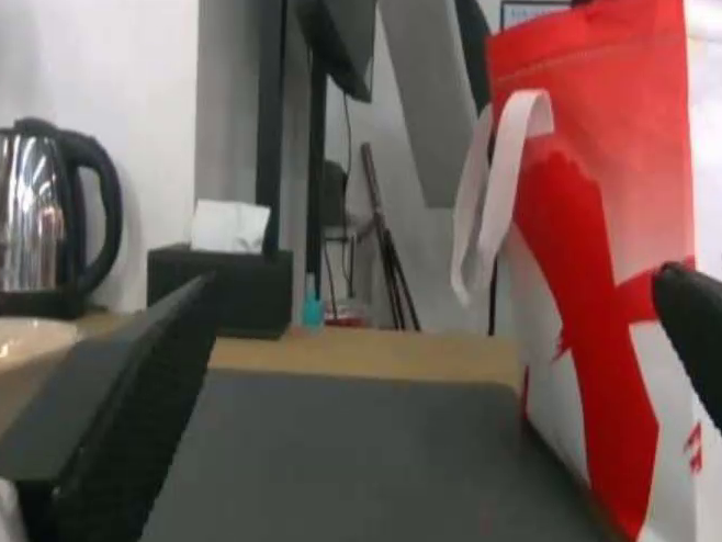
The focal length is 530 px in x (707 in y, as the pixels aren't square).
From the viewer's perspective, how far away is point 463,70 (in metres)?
1.70

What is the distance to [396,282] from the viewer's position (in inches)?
122.37

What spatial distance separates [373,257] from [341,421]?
8.720 feet

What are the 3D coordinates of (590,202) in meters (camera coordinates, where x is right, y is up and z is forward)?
(0.148, 0.033, 0.333)

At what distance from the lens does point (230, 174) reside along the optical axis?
106.3 centimetres

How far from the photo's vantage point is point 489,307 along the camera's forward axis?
112.80 inches

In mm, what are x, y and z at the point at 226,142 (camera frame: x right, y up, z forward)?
(-254, 186, 1037)

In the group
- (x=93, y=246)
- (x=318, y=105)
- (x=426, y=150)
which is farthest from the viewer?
(x=426, y=150)

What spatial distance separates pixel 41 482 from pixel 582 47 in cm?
34.5

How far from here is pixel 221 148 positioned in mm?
1015

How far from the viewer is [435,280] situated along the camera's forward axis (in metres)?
3.19

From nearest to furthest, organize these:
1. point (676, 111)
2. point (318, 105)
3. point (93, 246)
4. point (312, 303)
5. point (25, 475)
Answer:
point (25, 475) < point (676, 111) < point (93, 246) < point (312, 303) < point (318, 105)

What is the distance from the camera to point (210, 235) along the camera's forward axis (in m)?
0.87

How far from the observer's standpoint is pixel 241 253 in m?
0.84

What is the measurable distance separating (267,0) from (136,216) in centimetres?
37.8

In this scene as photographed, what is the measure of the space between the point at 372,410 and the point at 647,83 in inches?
14.45

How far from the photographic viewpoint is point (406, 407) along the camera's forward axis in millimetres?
594

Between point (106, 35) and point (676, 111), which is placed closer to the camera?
point (676, 111)

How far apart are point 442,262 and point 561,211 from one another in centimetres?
285.0

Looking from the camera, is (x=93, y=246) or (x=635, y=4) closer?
(x=635, y=4)

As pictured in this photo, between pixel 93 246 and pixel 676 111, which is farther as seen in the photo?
pixel 93 246

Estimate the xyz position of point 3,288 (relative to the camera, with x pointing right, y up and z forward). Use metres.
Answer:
(-0.511, -0.017, 0.805)

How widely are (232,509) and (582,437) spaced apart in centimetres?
25.1
